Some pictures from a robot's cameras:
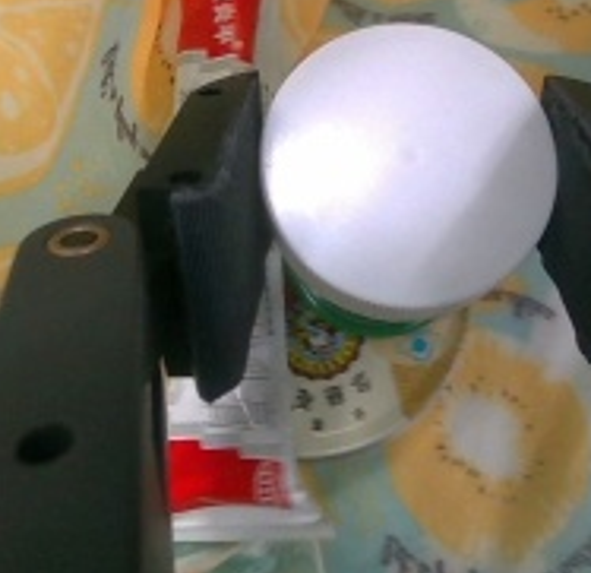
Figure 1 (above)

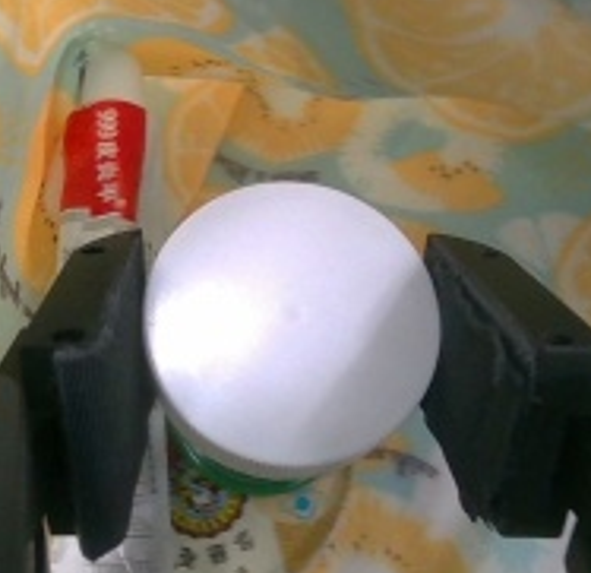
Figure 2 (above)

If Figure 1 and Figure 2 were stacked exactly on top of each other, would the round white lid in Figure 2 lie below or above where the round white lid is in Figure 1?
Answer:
below
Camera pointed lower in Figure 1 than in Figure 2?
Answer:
yes
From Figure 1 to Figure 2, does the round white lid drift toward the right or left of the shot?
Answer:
left
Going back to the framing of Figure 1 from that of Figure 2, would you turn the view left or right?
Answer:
left
